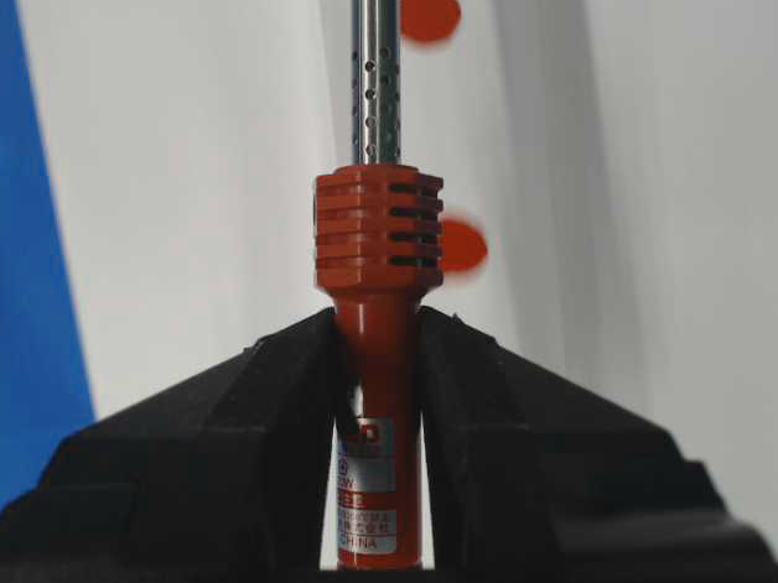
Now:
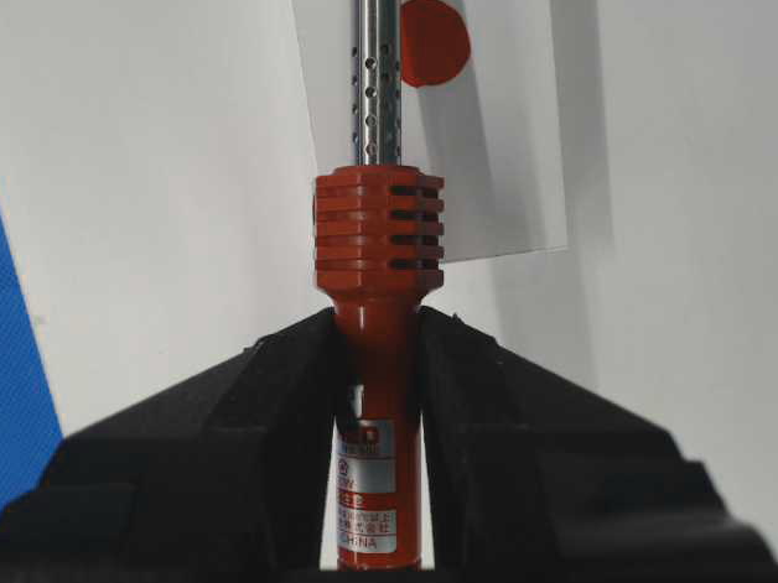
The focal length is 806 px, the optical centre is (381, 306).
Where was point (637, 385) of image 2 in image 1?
hidden
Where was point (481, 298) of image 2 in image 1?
hidden
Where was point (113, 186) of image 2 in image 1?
[182, 328]
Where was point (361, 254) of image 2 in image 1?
moved
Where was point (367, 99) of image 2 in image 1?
moved
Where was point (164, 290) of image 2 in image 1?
hidden
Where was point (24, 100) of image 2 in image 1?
[113, 254]
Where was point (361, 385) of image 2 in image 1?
moved
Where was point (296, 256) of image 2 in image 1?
hidden
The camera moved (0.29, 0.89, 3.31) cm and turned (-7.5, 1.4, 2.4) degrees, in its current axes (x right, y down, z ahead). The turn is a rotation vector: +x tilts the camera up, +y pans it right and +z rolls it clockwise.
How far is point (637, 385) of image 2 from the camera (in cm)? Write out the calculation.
In image 1: hidden, so can't triangulate
Depth by eye ≈ 21.3 cm
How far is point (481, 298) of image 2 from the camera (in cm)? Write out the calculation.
In image 1: hidden, so can't triangulate
Depth by eye ≈ 21.0 cm
